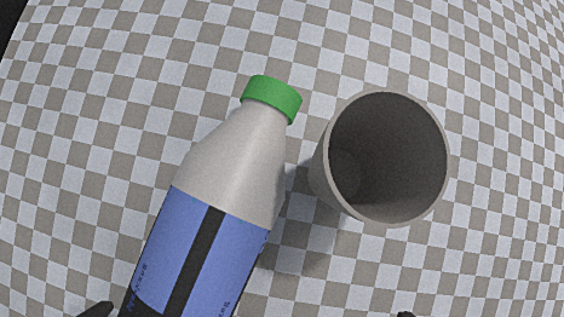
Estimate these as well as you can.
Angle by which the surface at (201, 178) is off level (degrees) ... 25
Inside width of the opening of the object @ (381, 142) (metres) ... 0.050
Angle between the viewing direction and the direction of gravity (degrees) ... 10
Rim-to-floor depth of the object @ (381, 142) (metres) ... 0.078
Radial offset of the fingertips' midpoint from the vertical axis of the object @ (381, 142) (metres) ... 0.078
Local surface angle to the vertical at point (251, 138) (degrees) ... 67
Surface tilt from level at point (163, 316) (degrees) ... 4
